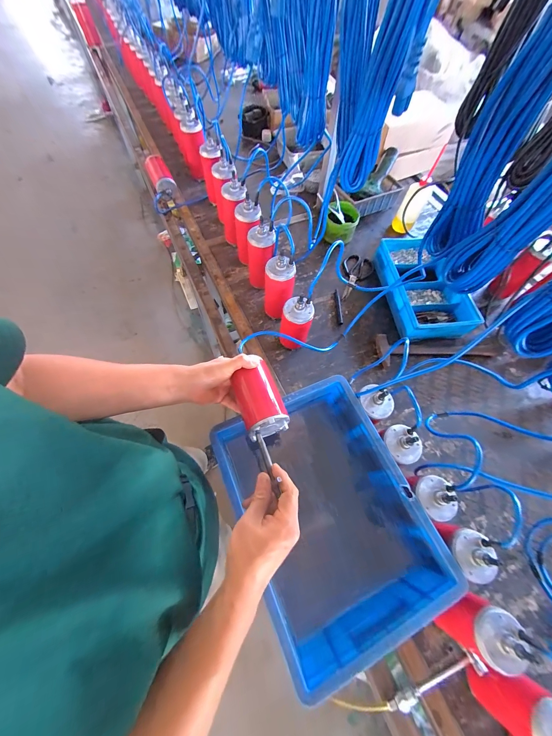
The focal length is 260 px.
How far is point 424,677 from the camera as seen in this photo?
44.5cm

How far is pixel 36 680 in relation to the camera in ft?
0.495

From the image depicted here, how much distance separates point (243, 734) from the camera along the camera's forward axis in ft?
3.067

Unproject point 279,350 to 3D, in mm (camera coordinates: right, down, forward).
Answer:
(9, -49, 721)

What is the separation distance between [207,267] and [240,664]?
1514mm

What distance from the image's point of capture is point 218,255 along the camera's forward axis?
33.94 inches

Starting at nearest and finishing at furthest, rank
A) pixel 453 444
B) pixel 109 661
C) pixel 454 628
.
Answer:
pixel 109 661 < pixel 454 628 < pixel 453 444

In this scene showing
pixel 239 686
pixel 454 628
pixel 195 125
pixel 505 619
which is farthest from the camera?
pixel 239 686

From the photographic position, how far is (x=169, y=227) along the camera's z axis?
89.4cm

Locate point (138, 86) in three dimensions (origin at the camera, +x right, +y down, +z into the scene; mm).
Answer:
(-640, -1304, 1185)

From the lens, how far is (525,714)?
0.375m

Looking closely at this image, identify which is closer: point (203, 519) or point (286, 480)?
point (286, 480)

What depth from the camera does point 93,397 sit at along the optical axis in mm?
380

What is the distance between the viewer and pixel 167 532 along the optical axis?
0.319m

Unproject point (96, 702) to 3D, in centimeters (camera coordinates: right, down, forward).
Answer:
(-12.5, 23.3, 17.9)

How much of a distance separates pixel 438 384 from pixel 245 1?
106.1 cm

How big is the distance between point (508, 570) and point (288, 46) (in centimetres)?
118.4

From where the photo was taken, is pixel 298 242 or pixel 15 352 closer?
pixel 15 352

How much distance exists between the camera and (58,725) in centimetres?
15.6

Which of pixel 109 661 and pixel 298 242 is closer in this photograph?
pixel 109 661

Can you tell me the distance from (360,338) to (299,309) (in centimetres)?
24.3

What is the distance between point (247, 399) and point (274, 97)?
1357 mm

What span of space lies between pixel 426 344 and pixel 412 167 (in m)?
0.820
